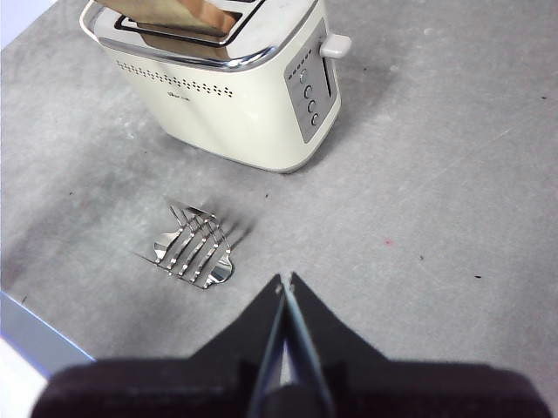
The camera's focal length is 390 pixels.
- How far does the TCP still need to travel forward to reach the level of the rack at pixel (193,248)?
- 32.0cm
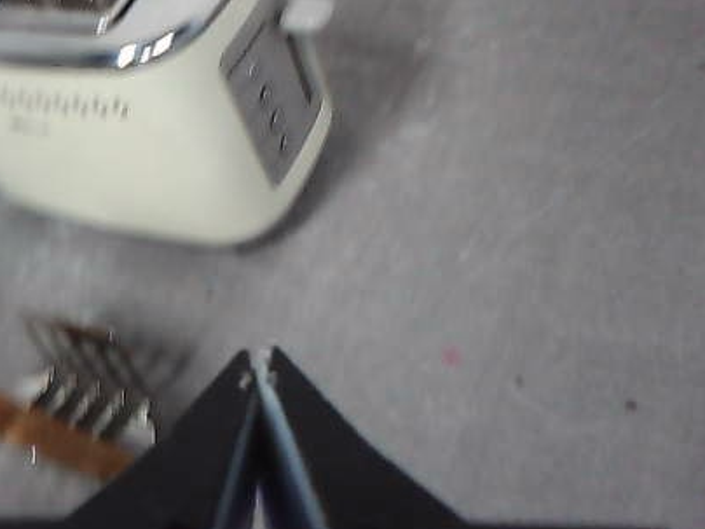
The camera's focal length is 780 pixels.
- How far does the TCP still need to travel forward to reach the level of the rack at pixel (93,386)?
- 30.8cm
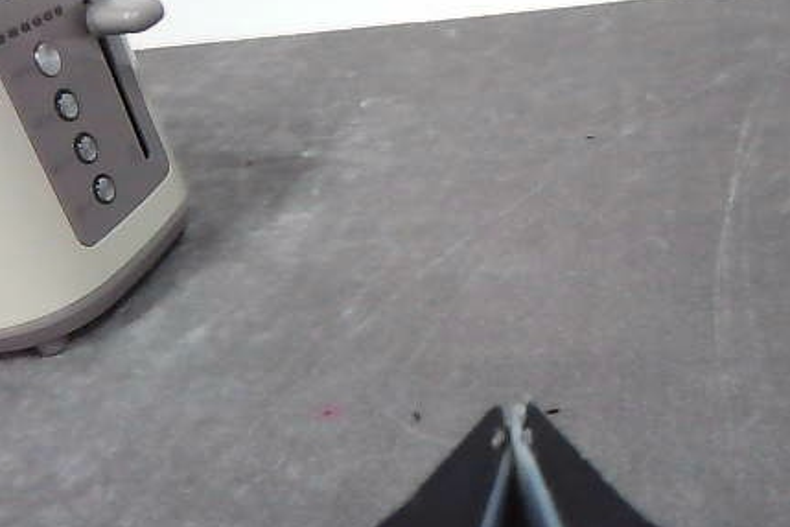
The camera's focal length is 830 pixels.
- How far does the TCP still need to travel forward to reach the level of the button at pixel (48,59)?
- 25.8cm
